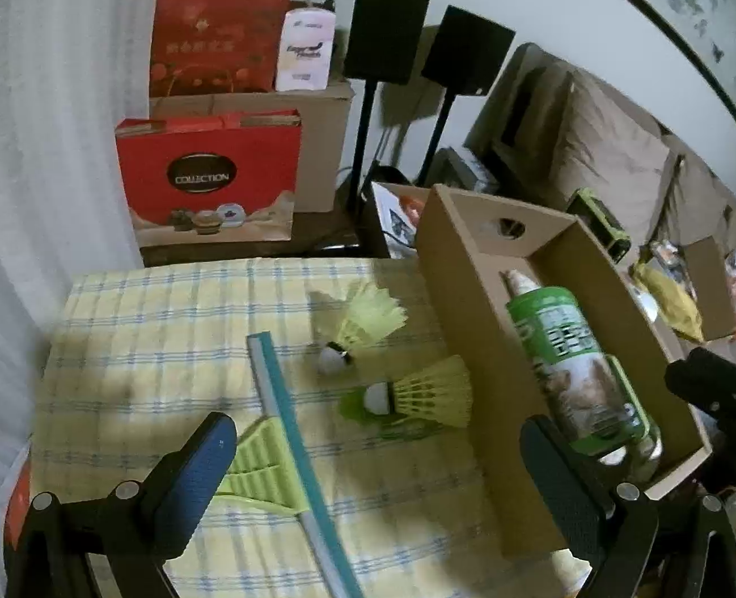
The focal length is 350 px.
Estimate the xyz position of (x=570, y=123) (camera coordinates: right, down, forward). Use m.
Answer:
(0.528, -0.477, 0.725)

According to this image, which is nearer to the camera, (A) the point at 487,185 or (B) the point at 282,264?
(B) the point at 282,264

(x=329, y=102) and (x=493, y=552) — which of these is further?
(x=329, y=102)

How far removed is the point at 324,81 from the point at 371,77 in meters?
0.132

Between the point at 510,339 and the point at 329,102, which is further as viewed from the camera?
the point at 329,102

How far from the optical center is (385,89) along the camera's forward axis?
84.3cm

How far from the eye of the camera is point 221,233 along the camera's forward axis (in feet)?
1.882

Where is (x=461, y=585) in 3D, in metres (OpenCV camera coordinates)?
(0.068, 0.214, 0.189)

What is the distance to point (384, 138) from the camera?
956mm

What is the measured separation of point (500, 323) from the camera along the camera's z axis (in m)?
0.251

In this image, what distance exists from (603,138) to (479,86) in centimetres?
36.6

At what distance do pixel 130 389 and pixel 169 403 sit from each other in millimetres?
40

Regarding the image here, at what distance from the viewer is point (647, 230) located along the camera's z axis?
2.855 feet

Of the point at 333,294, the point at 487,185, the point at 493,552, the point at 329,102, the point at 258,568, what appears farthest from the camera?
the point at 487,185

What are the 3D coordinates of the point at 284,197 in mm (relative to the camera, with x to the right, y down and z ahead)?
(-141, -171, 558)

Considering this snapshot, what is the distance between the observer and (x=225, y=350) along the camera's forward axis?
0.920 ft

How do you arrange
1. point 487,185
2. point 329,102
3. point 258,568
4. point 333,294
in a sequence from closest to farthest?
point 258,568, point 333,294, point 329,102, point 487,185

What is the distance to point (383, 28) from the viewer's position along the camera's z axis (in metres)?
0.521

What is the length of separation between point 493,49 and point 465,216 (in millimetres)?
582

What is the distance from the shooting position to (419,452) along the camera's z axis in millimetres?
259

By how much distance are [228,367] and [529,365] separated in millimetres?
237

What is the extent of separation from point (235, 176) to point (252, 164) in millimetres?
34

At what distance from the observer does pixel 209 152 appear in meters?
0.456
